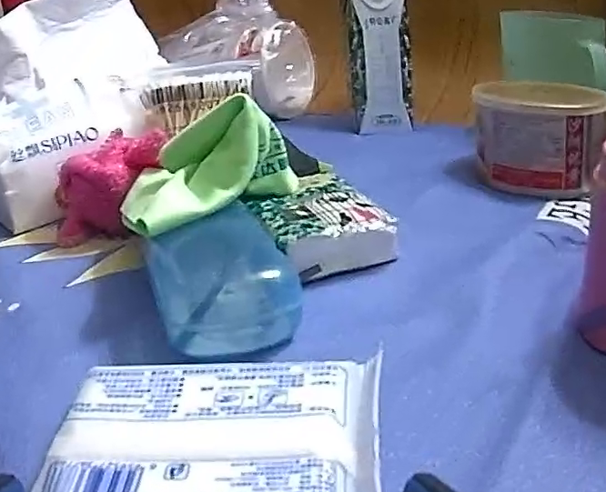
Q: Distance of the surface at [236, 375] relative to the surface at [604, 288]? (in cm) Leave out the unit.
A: 13.3
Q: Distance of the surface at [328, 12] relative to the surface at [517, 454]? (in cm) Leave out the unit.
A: 53.0
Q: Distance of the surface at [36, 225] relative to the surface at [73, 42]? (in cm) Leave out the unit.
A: 13.1
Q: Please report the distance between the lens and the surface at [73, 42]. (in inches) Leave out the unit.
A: 16.7
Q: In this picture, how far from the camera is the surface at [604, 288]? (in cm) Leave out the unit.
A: 22.6
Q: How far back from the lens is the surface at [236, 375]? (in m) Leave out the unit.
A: 0.212
